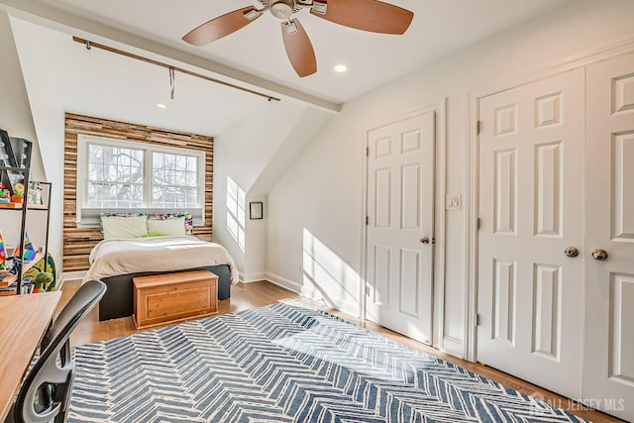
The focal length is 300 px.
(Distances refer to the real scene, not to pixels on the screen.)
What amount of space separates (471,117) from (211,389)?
267 cm

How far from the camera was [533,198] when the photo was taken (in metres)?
1.97

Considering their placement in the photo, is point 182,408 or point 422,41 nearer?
point 182,408

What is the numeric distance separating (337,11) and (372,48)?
921mm

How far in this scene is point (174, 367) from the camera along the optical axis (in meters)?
2.14

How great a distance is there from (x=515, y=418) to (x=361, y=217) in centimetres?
201

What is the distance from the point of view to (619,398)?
163 cm

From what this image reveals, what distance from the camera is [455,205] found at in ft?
7.84

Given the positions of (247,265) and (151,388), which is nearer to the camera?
(151,388)

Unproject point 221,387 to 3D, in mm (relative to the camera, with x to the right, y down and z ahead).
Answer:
(-619, 1141, 1910)

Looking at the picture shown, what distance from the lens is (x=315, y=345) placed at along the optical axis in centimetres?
252

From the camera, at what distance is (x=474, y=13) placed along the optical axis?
75.7 inches

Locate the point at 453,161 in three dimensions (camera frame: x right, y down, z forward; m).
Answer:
(1.11, -0.40, 2.41)

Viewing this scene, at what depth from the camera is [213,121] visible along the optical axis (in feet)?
15.7

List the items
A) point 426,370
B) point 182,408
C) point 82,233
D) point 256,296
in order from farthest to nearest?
point 82,233, point 256,296, point 426,370, point 182,408

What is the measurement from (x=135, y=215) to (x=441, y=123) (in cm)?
479

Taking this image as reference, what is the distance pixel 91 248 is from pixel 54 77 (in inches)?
103

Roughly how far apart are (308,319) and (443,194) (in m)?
1.83

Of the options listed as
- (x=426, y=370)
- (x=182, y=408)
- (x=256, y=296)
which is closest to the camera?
(x=182, y=408)

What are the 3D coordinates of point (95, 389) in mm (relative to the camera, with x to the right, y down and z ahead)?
(-1386, 1116, 1848)

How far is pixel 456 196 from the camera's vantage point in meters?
2.38

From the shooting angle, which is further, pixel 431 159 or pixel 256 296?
pixel 256 296

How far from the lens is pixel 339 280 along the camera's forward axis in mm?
3479
